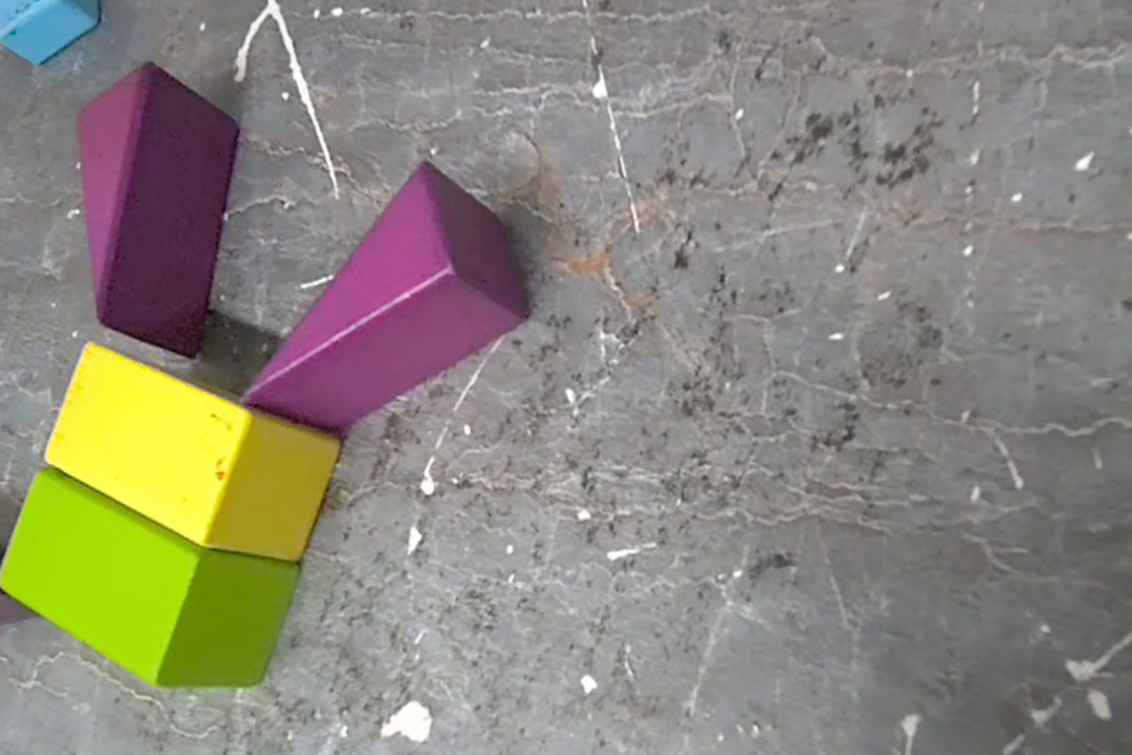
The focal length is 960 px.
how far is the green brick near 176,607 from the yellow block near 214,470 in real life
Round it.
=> It's about 3 centimetres.
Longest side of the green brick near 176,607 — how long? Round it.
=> Somewhere around 7 centimetres.
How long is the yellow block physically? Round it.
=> Roughly 6 centimetres at its longest.
